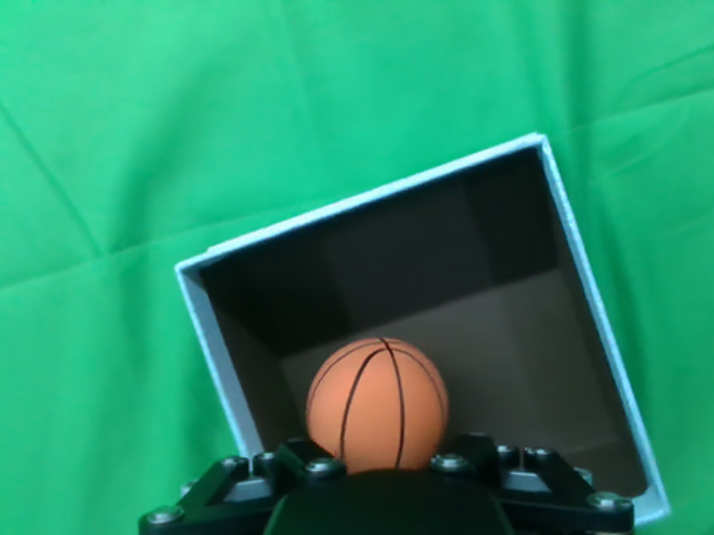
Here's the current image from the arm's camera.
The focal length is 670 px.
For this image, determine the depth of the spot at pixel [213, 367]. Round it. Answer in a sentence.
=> The z-distance from the camera to the spot at pixel [213, 367] is 0.26 metres.
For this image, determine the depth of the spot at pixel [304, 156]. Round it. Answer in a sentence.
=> The z-distance from the camera to the spot at pixel [304, 156] is 0.32 metres.
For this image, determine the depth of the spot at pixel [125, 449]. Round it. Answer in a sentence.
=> The z-distance from the camera to the spot at pixel [125, 449] is 0.35 metres.
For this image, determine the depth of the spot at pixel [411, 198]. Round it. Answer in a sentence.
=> The z-distance from the camera to the spot at pixel [411, 198] is 0.31 metres.
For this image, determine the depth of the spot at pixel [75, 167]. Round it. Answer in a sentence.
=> The z-distance from the camera to the spot at pixel [75, 167] is 0.34 metres.
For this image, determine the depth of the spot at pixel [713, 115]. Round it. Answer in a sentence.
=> The z-distance from the camera to the spot at pixel [713, 115] is 0.30 metres.
